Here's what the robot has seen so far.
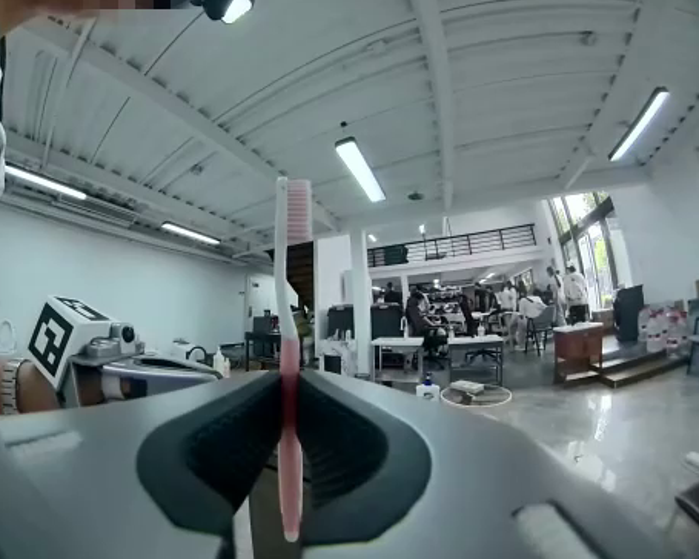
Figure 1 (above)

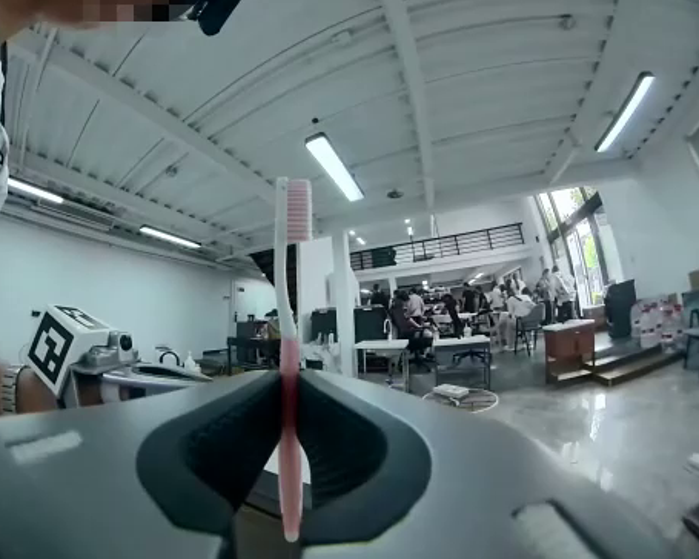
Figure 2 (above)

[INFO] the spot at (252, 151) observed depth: 2.06 m
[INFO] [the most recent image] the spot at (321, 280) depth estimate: 5.08 m
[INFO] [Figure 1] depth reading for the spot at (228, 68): 1.12 m
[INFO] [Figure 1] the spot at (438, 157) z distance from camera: 2.54 m
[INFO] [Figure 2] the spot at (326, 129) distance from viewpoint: 1.96 m
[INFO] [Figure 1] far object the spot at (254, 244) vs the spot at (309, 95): The spot at (254, 244)
